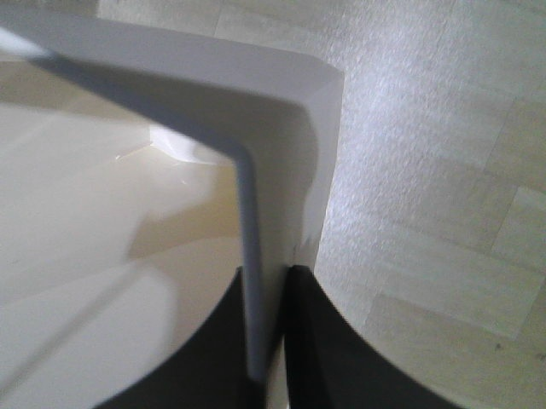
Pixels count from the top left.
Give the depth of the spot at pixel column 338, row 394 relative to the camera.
61 millimetres
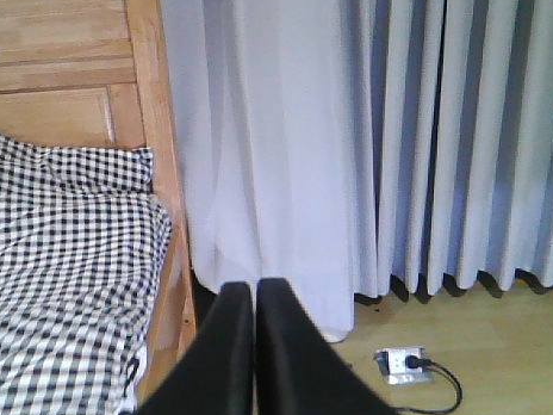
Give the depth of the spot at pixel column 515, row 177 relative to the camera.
1586 millimetres
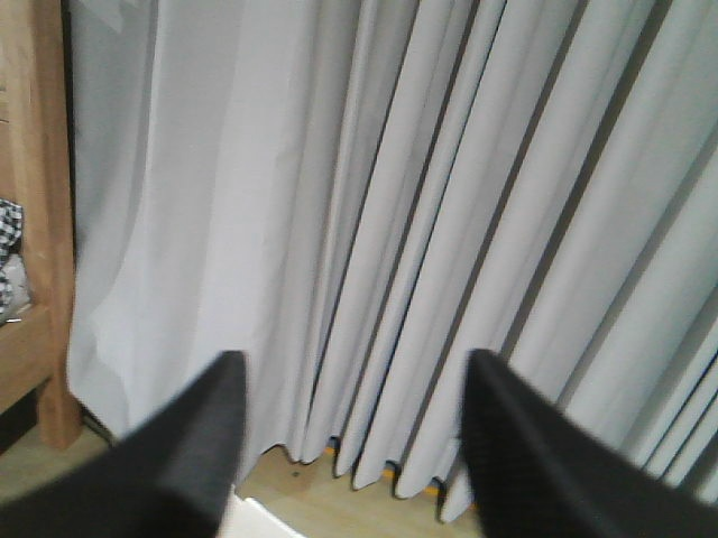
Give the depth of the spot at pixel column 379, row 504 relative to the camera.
1283 millimetres
